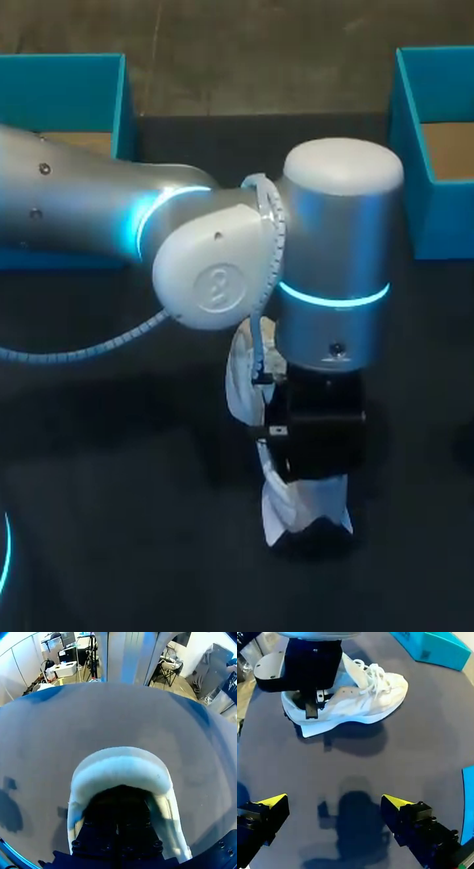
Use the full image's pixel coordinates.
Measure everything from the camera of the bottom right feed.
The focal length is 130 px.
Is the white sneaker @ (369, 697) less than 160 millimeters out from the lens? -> No
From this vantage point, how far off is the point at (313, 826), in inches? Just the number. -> 9.1
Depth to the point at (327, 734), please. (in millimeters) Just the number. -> 288
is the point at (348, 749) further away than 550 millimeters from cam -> No
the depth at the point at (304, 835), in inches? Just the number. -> 8.8
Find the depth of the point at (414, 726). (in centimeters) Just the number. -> 29.4
